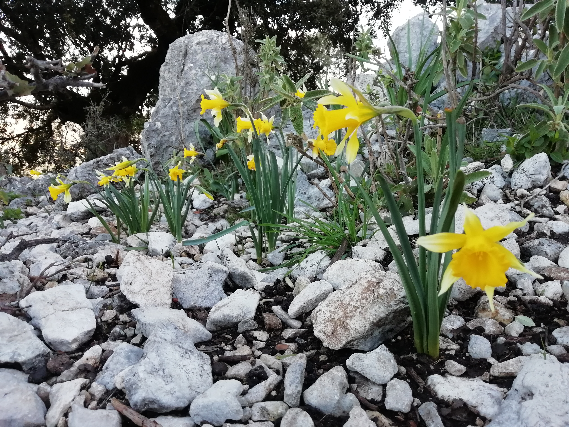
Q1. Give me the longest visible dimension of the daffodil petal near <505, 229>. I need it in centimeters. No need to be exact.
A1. 3 cm

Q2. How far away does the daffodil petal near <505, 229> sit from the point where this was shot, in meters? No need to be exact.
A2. 0.29 m

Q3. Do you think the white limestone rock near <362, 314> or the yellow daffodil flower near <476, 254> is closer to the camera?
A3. The yellow daffodil flower

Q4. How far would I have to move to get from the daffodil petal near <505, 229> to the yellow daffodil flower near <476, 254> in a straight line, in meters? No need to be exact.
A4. 0.02 m

